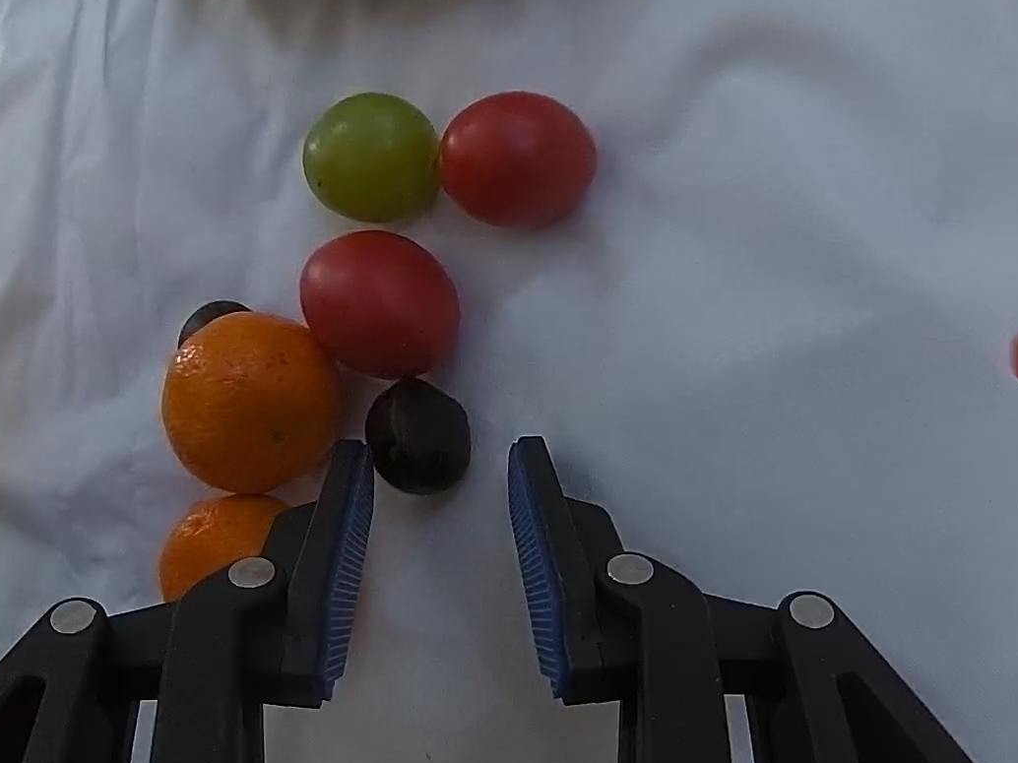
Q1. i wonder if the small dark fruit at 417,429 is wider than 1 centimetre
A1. yes

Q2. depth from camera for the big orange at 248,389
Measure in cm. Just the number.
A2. 12.7

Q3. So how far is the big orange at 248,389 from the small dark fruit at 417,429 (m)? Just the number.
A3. 0.038

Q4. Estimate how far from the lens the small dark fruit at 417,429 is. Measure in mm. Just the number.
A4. 122

